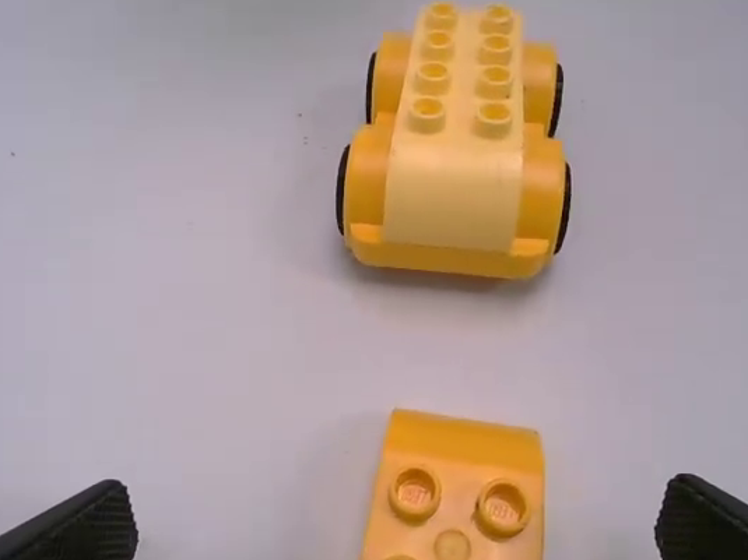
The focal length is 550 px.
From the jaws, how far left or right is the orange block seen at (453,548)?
About 1.0 centimeters to the right, I think.
